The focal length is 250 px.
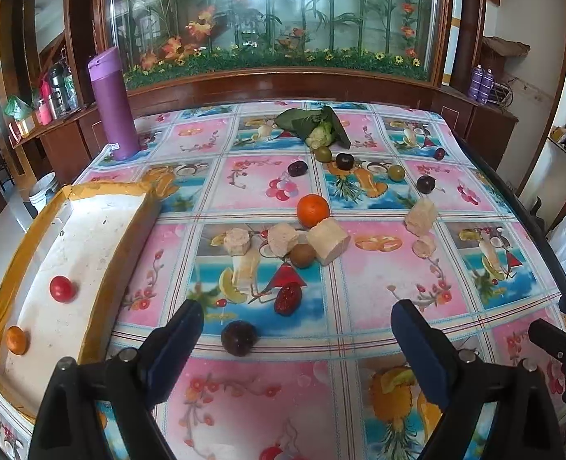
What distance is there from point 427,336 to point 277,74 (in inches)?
49.04

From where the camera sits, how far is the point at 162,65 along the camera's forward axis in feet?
3.26

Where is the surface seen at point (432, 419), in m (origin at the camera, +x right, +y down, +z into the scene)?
(0.110, 0.143, 0.125)

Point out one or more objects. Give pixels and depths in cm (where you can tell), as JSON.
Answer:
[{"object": "red tomato", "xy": [61, 289]}, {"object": "small orange fruit", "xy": [17, 340]}, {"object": "red date", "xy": [286, 298], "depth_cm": 19.6}, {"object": "dark plum", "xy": [238, 338], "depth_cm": 16.8}, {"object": "tall purple flask", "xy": [113, 104], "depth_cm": 33.9}, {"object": "kiwi", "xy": [302, 254], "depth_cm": 22.1}]

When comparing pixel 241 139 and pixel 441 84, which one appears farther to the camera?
pixel 441 84

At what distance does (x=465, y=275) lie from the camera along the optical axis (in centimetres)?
21.6

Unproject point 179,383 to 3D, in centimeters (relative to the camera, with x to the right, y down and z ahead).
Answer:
(-8.1, 11.7, 15.7)

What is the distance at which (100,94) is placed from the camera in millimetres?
315

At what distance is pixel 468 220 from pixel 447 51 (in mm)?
1423

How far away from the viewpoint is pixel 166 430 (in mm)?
127

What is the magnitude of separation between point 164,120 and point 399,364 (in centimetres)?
61.5

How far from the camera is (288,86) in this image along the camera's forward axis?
1.09m

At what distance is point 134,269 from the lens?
233 millimetres

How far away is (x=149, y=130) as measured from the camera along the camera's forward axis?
48.5 centimetres

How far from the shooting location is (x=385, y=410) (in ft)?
0.45

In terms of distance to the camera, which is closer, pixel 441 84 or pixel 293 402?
pixel 293 402

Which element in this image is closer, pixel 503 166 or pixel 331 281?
pixel 331 281

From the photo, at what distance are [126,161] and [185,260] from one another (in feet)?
1.01
